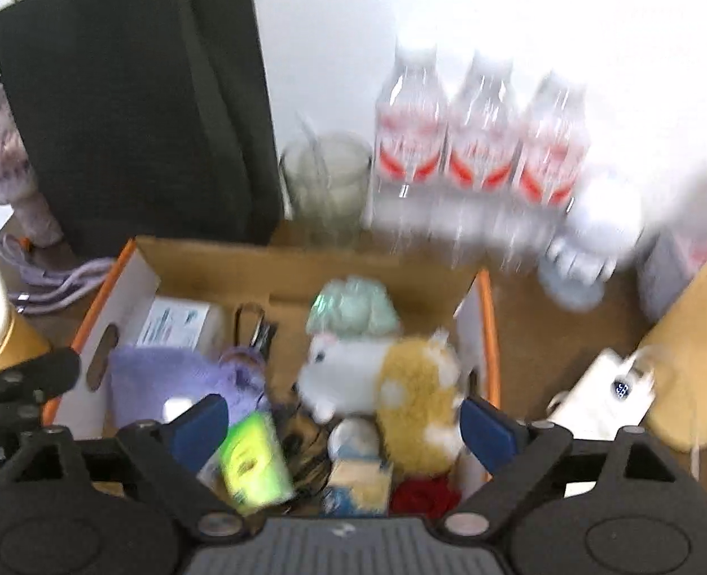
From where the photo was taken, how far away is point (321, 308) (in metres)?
0.34

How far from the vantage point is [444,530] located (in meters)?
0.05

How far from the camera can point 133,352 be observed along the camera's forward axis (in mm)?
312

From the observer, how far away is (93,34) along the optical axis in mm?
231

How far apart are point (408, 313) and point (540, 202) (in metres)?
0.16

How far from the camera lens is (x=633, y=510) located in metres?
0.05

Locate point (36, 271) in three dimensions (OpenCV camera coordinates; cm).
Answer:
(-39.1, -2.3, 41.2)

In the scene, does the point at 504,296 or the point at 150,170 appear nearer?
the point at 150,170

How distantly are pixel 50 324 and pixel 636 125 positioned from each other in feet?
2.10

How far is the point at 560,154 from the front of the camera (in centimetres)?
30.9

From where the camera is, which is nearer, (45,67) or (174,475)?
(174,475)

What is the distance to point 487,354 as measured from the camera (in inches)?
11.37

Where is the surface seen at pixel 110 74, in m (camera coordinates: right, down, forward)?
(-0.187, -0.168, 0.256)

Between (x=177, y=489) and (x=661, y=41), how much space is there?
418mm

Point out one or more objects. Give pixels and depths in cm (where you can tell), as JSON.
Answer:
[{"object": "white charger", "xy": [605, 392], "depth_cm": 29.5}, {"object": "green packet", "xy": [255, 460], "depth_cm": 26.6}, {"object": "glass jar", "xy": [328, 183]}, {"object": "white-and-tan plush animal", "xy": [390, 375], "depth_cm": 27.8}]

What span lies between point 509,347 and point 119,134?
39.8cm

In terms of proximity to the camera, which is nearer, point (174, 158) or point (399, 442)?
point (399, 442)

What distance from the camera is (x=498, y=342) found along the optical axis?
0.38m
